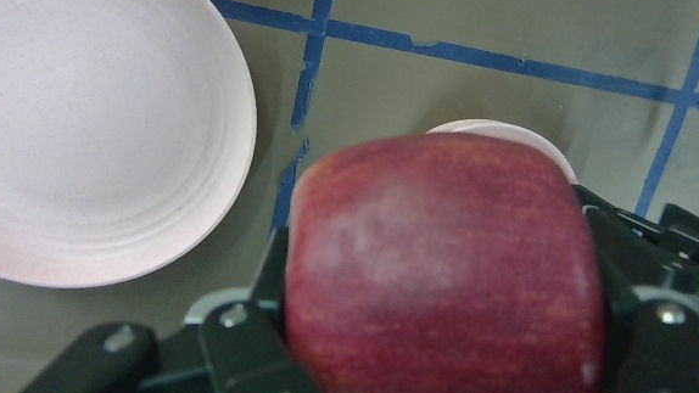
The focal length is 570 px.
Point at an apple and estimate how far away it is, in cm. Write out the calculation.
Location: (443, 279)
Edges: (286, 271), (597, 271)
Apparent size = 597 − 286 = 311 px
Actual size ≈ 6.6 cm
Depth = focal length × actual size / apparent size = 570 × 6.6 / 311 = 12.1 cm
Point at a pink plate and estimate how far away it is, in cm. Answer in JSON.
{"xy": [122, 100], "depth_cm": 31.4}
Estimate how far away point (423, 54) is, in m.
0.34
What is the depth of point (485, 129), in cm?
34.9
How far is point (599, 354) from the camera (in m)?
0.11
